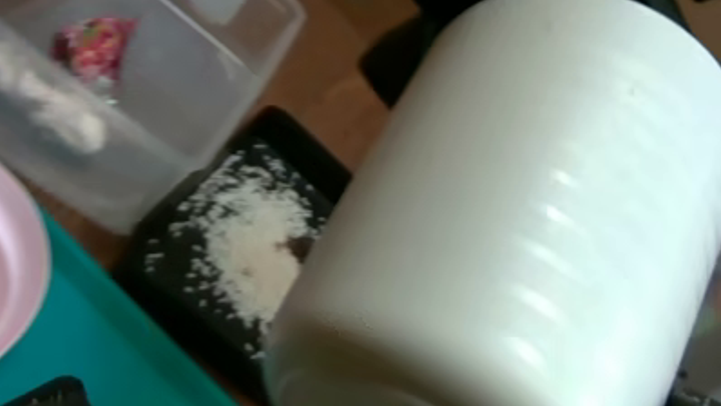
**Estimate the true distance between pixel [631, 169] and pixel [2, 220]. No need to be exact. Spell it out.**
thirty-nine centimetres

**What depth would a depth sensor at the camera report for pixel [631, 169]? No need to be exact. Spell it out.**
ten centimetres

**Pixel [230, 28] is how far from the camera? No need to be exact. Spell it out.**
sixty-five centimetres

